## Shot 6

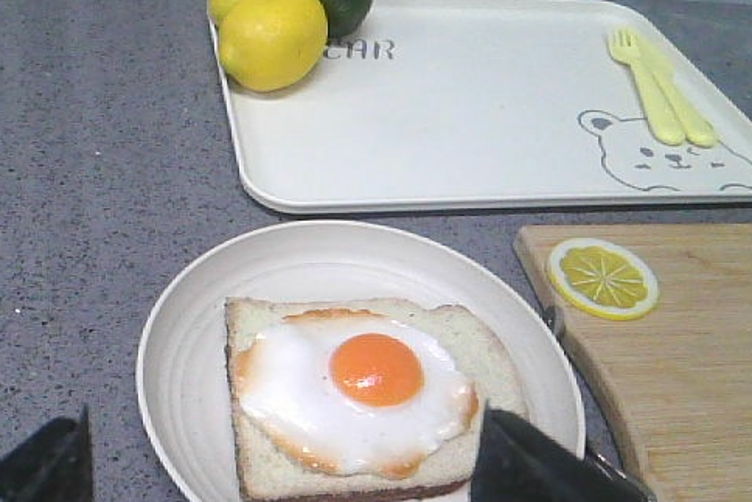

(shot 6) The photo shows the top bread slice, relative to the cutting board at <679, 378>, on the left.
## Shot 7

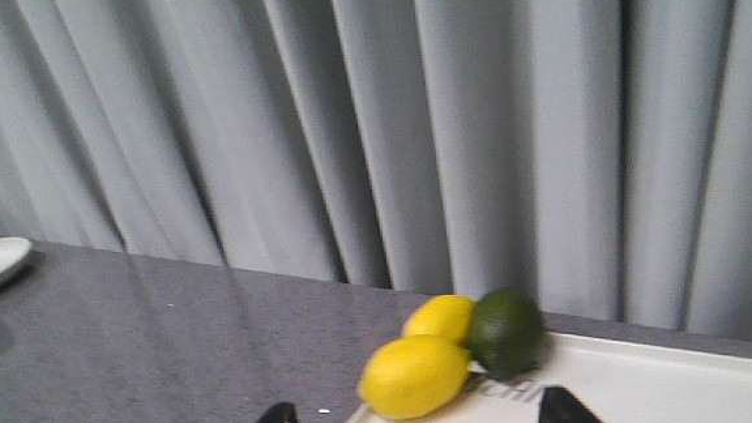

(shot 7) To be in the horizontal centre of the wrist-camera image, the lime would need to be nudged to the left.
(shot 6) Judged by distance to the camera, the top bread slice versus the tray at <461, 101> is closer.
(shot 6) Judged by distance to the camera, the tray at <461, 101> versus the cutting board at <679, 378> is farther.
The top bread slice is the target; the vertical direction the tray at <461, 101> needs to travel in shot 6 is down.
